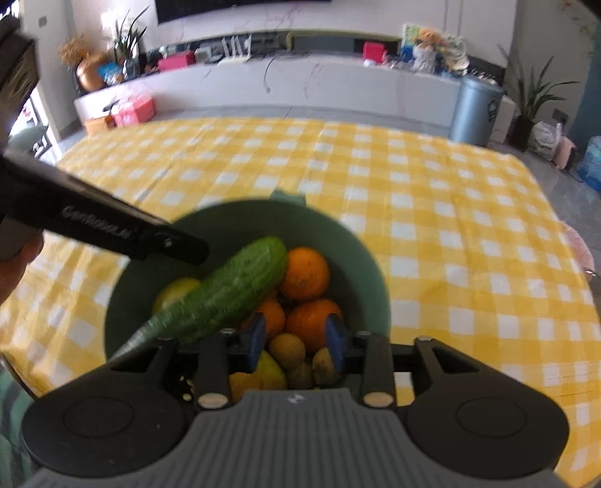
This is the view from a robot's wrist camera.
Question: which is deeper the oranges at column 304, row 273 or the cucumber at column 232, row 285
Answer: The oranges

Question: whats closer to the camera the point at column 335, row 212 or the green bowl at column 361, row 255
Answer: The green bowl at column 361, row 255

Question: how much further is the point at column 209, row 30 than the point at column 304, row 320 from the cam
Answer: Around 1229mm

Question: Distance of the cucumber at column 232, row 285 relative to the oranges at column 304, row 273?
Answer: Around 64mm

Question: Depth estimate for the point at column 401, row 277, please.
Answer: Around 272mm

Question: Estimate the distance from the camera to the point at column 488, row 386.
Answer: Around 54mm

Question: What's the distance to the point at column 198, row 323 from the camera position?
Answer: Around 151mm

